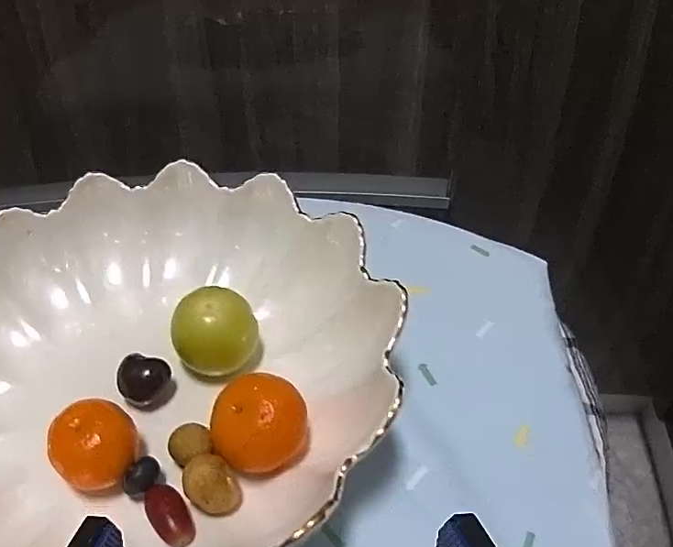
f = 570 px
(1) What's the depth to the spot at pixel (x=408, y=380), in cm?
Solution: 31.5cm.
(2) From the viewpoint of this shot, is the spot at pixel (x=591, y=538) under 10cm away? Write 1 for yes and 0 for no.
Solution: 0
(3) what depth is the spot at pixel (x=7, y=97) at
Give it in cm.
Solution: 50.3cm.
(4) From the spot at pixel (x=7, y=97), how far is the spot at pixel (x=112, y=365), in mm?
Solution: 374mm.
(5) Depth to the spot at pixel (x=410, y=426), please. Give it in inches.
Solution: 11.4in.
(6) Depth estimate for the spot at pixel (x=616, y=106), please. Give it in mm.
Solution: 506mm.
